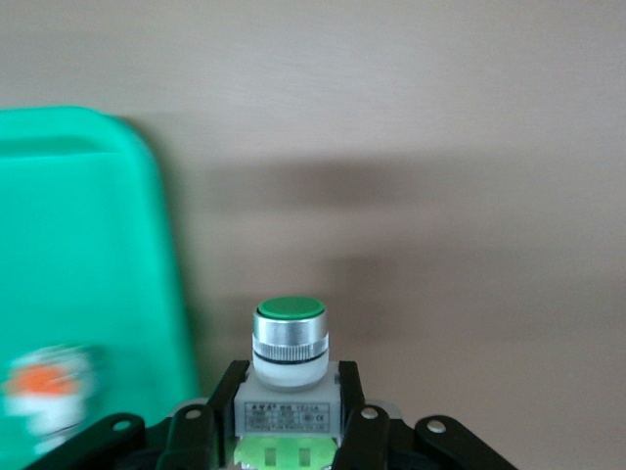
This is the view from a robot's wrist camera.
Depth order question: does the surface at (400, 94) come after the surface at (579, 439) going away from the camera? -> no
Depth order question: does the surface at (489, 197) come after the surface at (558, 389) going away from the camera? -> no
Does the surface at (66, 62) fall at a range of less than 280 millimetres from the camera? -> yes
